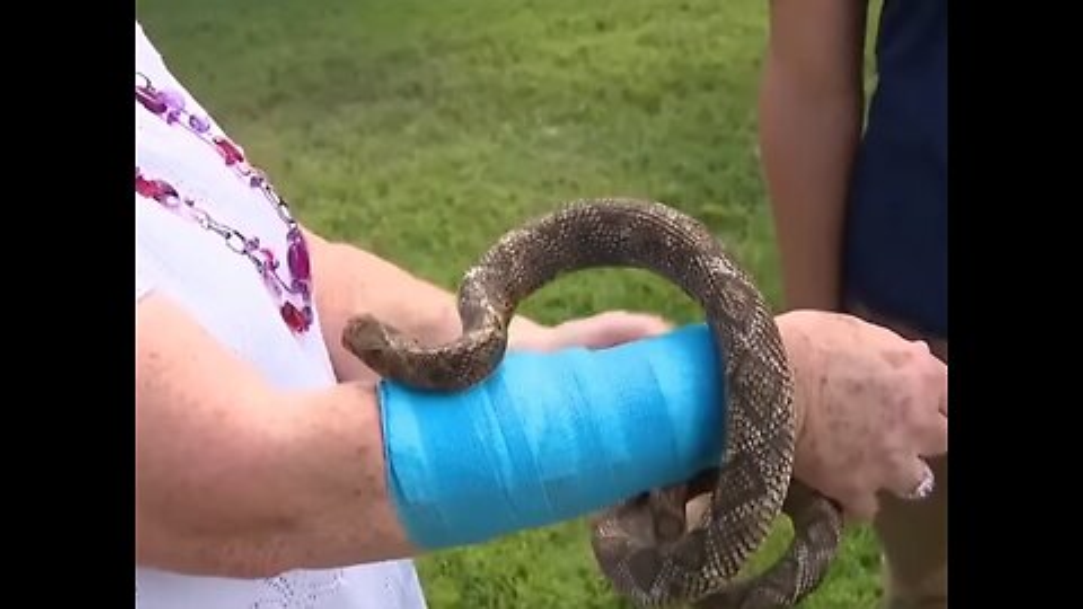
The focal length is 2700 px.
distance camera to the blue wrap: 1.21 m
